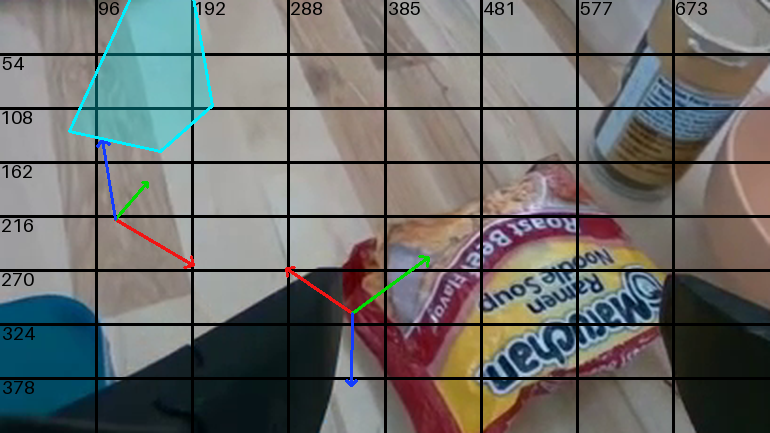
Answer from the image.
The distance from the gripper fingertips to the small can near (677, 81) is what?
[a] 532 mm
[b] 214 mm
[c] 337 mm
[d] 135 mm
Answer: [b]
